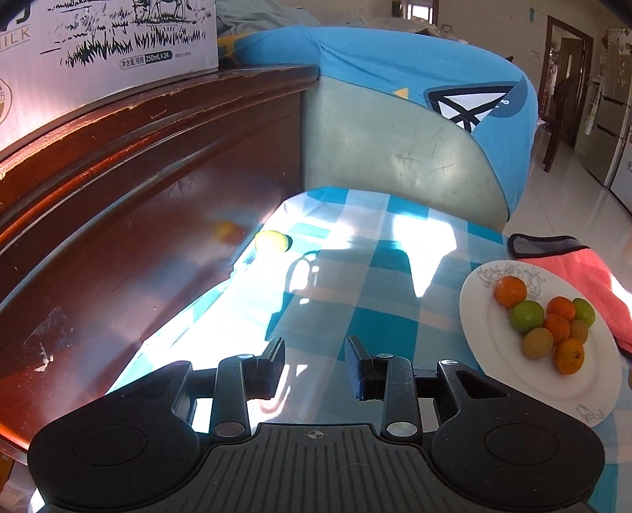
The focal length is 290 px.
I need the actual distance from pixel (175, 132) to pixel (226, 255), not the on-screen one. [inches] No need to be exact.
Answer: About 6 inches
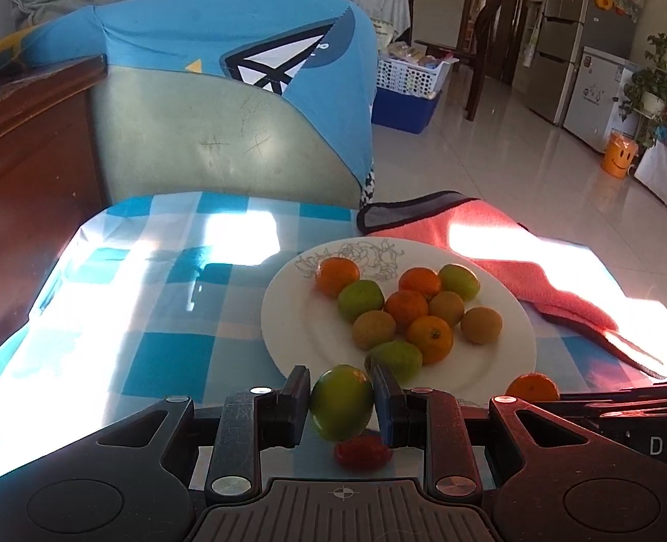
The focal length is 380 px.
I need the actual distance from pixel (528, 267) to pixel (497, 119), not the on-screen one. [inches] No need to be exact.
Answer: About 95 inches
